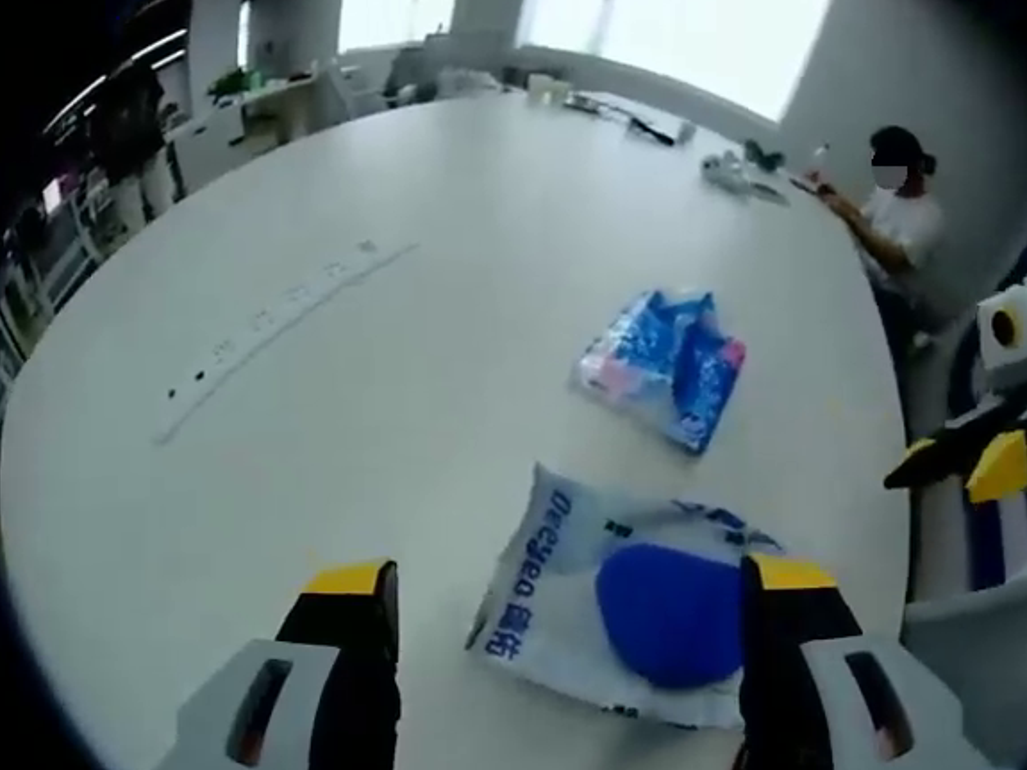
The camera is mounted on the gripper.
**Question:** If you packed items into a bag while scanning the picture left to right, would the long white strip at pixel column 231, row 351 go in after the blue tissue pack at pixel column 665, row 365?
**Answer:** no

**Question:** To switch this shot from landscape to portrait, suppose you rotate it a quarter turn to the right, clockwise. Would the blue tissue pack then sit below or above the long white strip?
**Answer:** below

